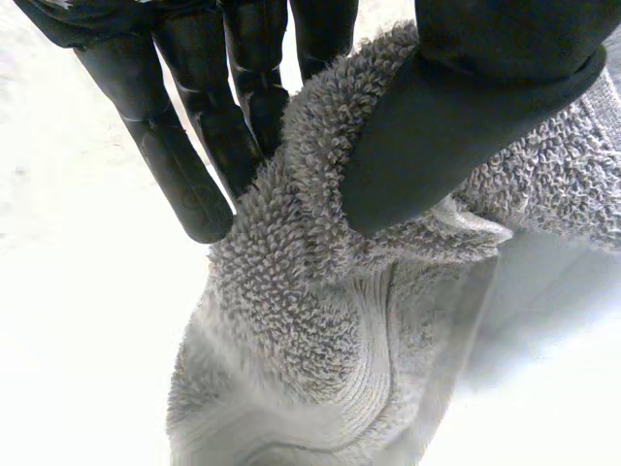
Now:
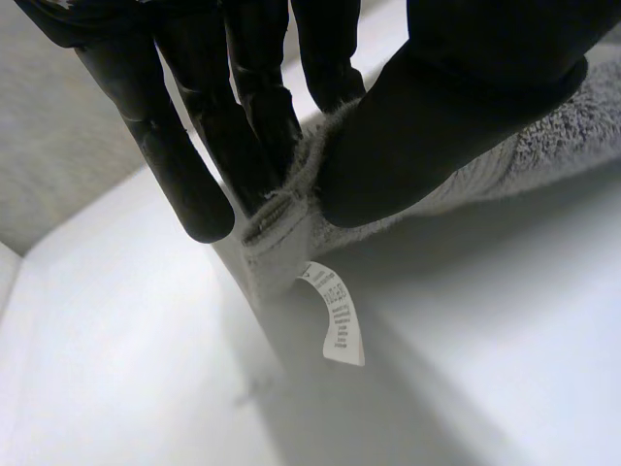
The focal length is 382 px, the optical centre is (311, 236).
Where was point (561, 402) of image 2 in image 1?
out of view
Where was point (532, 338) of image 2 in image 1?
out of view
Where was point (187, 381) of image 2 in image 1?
out of view
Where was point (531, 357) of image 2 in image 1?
out of view
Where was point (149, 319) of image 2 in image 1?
out of view
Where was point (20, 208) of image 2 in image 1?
out of view
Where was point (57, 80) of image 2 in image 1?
out of view
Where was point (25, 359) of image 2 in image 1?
out of view
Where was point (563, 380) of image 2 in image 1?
out of view
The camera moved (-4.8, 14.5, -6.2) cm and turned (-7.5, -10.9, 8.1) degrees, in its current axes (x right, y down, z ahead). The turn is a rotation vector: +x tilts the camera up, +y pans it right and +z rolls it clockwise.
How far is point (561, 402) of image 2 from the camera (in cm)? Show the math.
Same point in image 1: out of view, so can't triangulate
Depth ~ 15.2 cm
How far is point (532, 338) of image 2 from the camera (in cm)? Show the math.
Same point in image 1: out of view, so can't triangulate
Depth ~ 17.1 cm
